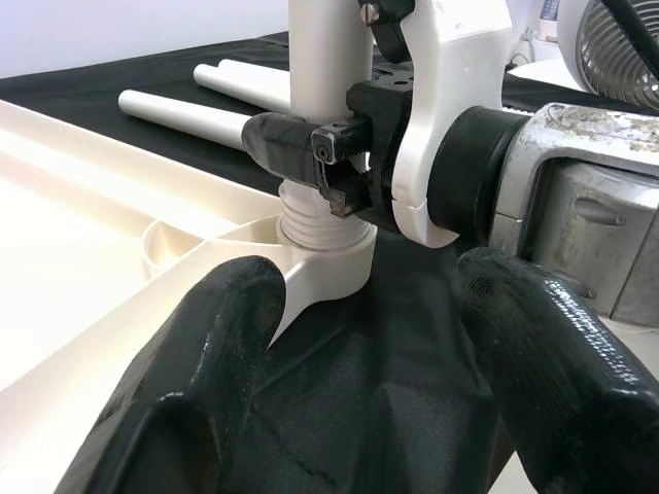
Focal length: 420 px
(1) what is distance of the surface at (298, 129) to the camera
In cm, please. Round it. Don't use digits.
Solution: Sixteen centimetres
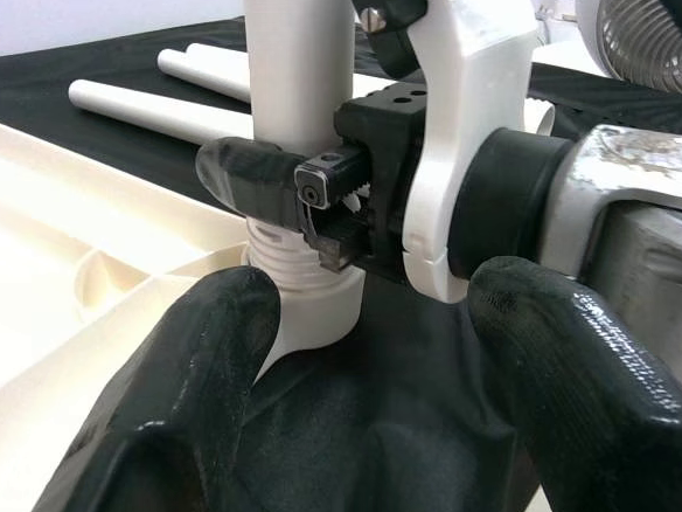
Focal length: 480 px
(2) what is distance of the surface at (575, 351) to the camera
In cm, please. Round it. Don't use digits.
Solution: Seven centimetres
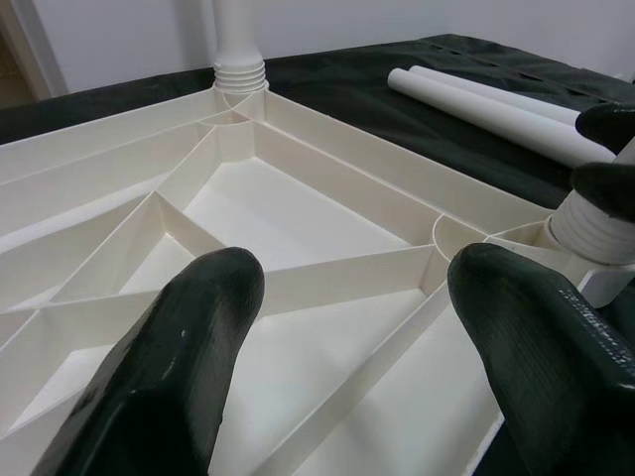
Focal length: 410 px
(3) what is distance of the surface at (575, 195) to the camera
In cm, please. Round it. Don't use digits.
Solution: Twenty centimetres
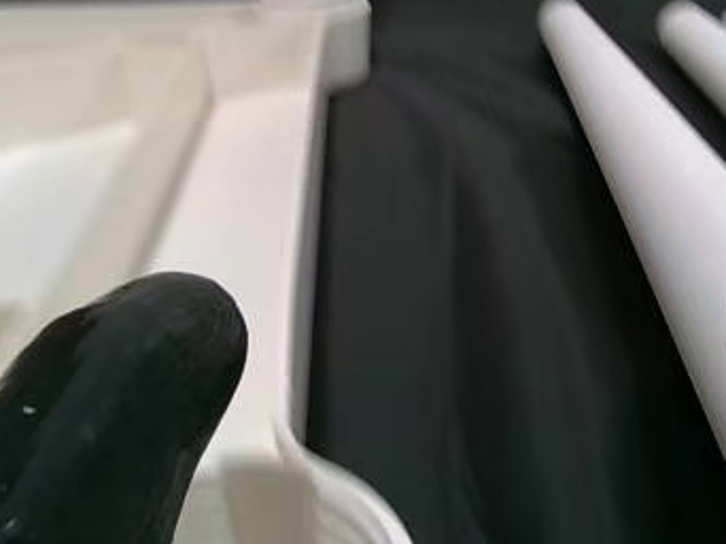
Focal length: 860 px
(4) what is distance of the surface at (429, 234) to the camera
In cm, please. Round it. Don't use digits.
Solution: Twenty-eight centimetres
